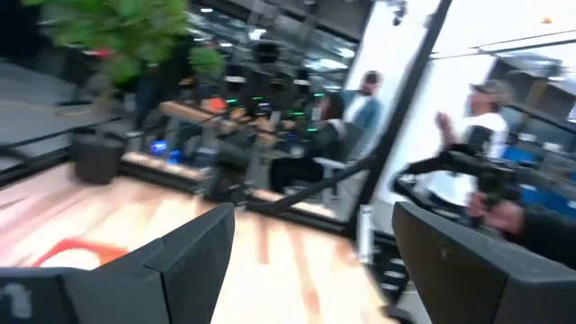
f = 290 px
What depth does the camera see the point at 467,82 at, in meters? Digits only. 3.02
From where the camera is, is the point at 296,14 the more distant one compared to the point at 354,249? Yes
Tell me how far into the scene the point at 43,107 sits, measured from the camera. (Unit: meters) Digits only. 3.52
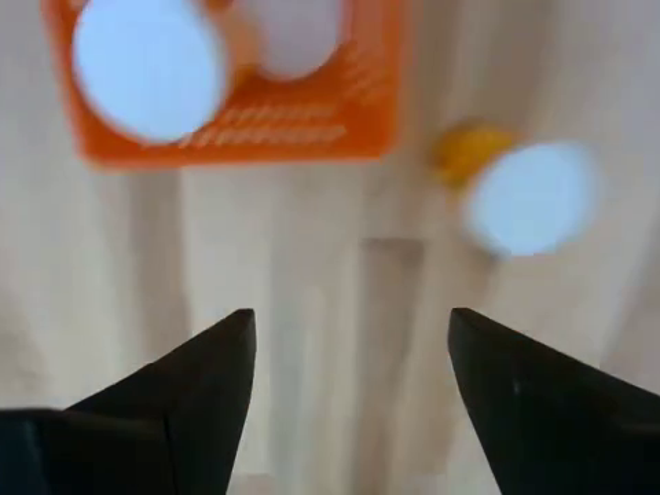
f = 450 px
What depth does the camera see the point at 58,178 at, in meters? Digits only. 0.21
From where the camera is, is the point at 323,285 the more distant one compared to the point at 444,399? No
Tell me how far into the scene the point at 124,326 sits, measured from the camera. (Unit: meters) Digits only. 0.25
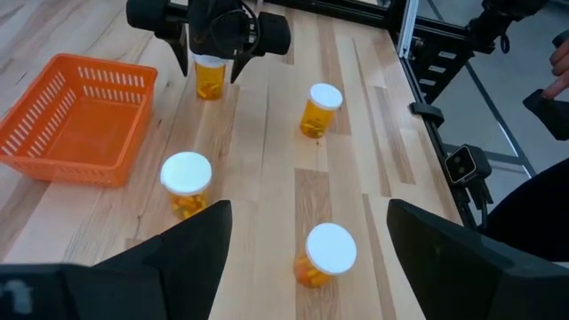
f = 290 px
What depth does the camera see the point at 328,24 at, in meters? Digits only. 0.63
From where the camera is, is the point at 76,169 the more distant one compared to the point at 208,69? No
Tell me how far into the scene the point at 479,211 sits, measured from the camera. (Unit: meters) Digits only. 0.38
